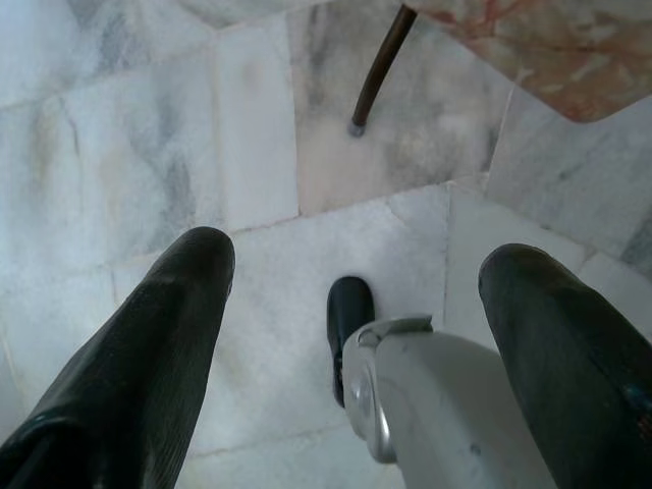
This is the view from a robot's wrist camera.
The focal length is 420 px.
How much extra depth does the spot at (x=227, y=195) have over the spot at (x=534, y=87)?
26.8 centimetres
Checking: how far is the spot at (x=232, y=223) from the spot at (x=534, y=87)?
43.8 centimetres
How far is the spot at (x=263, y=399) away from the spot at (x=342, y=443)?
14.0 centimetres
Need depth of the spot at (x=232, y=223) from the camera.
63.0 centimetres
Report the point-to-point distance between the spot at (x=273, y=59) and the spot at (x=160, y=136).
21.1 centimetres
Tell me the distance from the viewpoint to the spot at (x=263, y=399).
63.4 centimetres
Estimate depth: the spot at (x=160, y=136).
63.4 centimetres
